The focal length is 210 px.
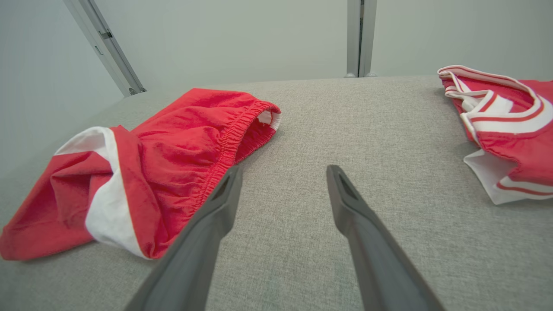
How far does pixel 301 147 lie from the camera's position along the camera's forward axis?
0.241 m

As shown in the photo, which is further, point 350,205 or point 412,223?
point 412,223

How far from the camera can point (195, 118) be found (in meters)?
0.224

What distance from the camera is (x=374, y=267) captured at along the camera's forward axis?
0.062 m

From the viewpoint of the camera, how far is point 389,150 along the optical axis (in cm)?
21.3

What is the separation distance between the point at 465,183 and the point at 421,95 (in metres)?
0.163

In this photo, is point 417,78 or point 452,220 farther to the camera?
point 417,78

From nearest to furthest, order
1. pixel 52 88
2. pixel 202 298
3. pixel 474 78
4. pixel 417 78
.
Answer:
pixel 202 298 < pixel 474 78 < pixel 417 78 < pixel 52 88

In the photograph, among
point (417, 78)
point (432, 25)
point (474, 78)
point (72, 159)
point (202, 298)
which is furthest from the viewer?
point (432, 25)

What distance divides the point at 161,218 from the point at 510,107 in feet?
0.973

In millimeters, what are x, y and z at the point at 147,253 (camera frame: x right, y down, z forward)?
(-88, 69, 145)

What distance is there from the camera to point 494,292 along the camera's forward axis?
0.384 ft

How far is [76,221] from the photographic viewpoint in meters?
0.197

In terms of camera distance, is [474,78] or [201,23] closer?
[474,78]

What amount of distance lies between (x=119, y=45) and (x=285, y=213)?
114.9 cm

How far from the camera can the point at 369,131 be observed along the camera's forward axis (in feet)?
0.788

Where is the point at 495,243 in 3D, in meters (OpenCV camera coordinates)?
(0.149, 0.060, 0.135)

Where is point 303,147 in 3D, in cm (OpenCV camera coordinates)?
(3.2, -0.8, 23.9)

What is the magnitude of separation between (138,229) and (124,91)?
104.0 cm

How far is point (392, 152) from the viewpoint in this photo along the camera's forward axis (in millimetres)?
209

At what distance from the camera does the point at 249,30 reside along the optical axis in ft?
2.363

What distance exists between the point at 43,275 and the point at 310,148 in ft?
0.988

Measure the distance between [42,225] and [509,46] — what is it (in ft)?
3.249
